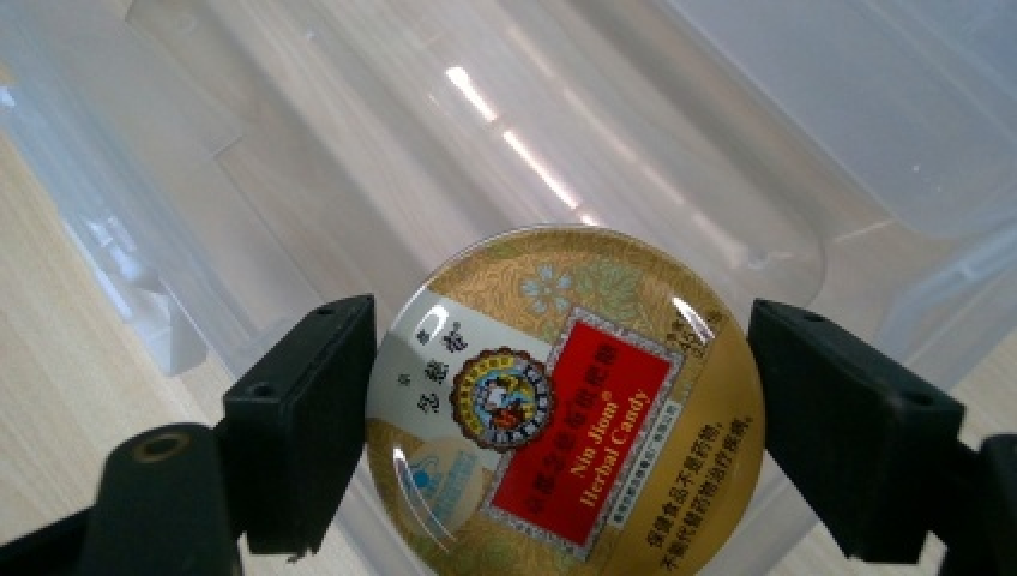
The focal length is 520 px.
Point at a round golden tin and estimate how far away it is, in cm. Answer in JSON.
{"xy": [567, 426], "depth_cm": 7.6}
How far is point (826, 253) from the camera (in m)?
0.216
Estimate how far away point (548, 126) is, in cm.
22.9
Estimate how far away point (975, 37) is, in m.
0.152
